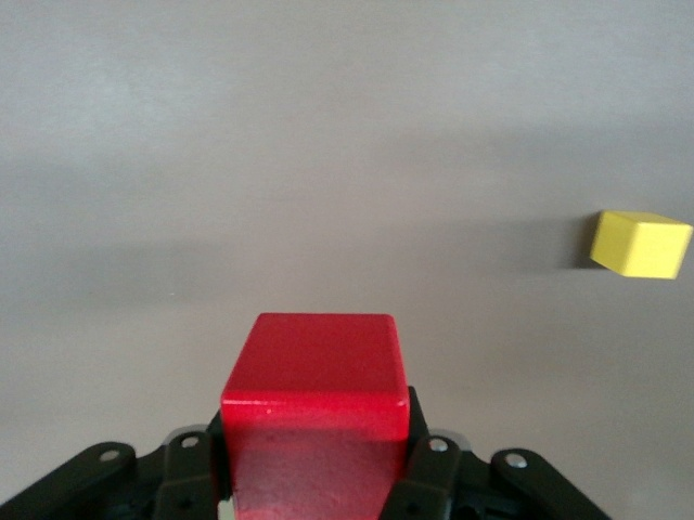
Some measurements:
I need to know if the spot at x=416, y=146 is closer than 210 mm to the camera. Answer yes or no.
no
How far does the spot at x=432, y=247 lie from the point of view of this shot in mm? No need to be exact. Just the number.
406
Could you estimate how far the spot at x=100, y=494 is from the camera in mm? No need to be exact. Just the number.
100
please estimate depth for the spot at x=133, y=442
In mm, please. No need to be exact. Just the number.
470
